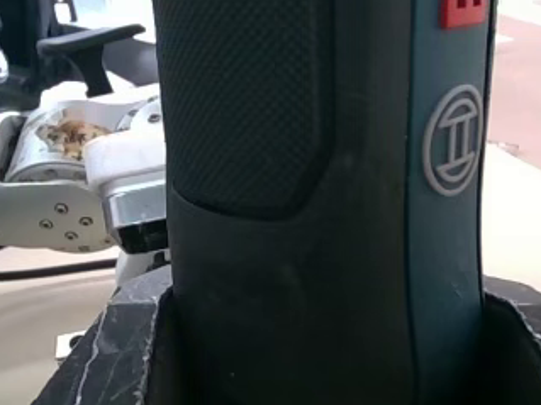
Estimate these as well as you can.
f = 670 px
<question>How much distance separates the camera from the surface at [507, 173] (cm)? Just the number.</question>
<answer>43.8</answer>
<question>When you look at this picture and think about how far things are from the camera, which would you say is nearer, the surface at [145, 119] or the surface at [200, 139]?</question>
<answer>surface at [200, 139]</answer>
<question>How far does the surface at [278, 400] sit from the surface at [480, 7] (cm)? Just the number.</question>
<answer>4.6</answer>
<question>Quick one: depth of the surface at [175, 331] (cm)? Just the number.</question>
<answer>8.0</answer>
